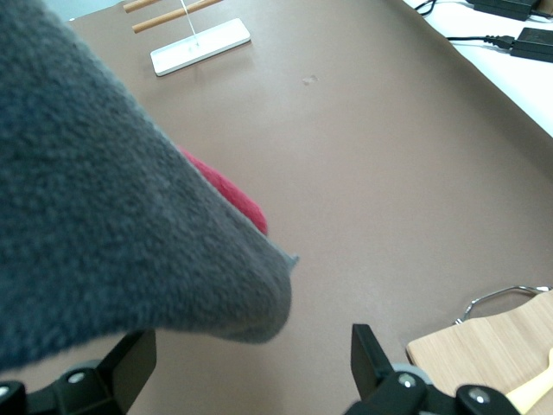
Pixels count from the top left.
Along the camera's viewing axis, pixel (295, 213) is 49.8cm out.
Measured from the camera, the farther of pixel (31, 143) and pixel (62, 398) is pixel (62, 398).
As the crow flies, pixel (249, 167) to pixel (230, 198) is 41.1cm.
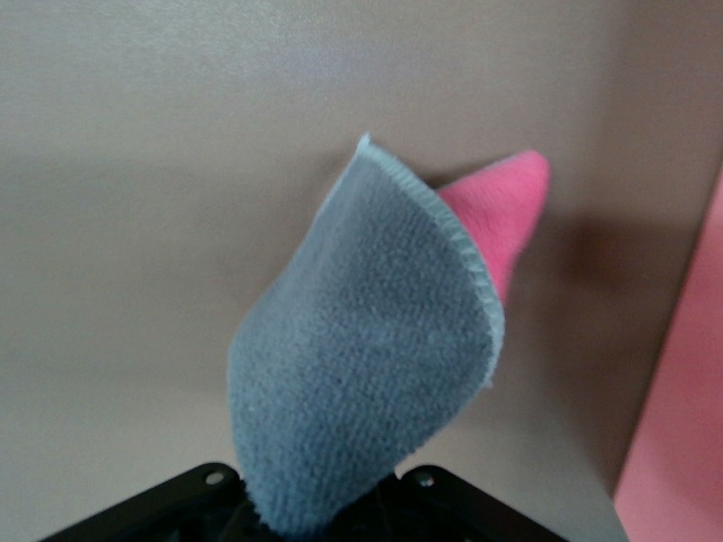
Along the camera's viewing axis, pixel (507, 462) is 23.9cm out.
Measured from the camera, the farther of pixel (521, 398) and pixel (618, 154) is pixel (521, 398).
As the crow flies, pixel (521, 398) to pixel (273, 361) is 16.1cm.
